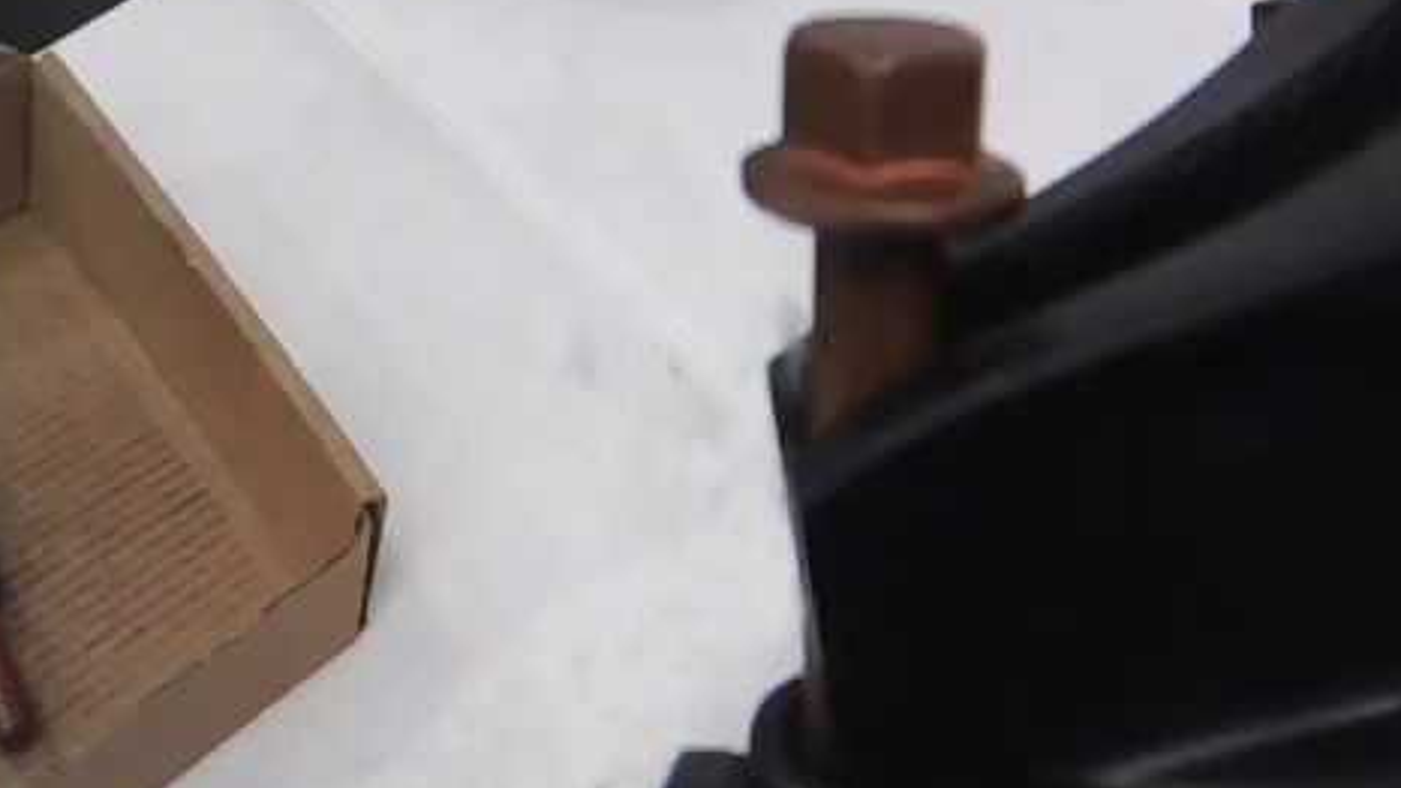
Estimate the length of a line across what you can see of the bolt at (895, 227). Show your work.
Physical size ≈ 2.1 cm
Endpoints: (836, 19), (932, 354)
Size in pixels = √((932 − 836)² + (354 − 19)²) = 348 px
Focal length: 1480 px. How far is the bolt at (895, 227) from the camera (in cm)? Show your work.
Depth = focal length × physical size / size in pixels = 1480 × 2.1 / 348 = 8.9 cm
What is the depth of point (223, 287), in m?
0.315
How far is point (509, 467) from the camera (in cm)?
36.1
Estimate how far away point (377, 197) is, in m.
0.404
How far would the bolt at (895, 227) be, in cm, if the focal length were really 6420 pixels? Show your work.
Depth = focal length × physical size / size in pixels = 6420 × 2.1 / 348 = 38.7 cm
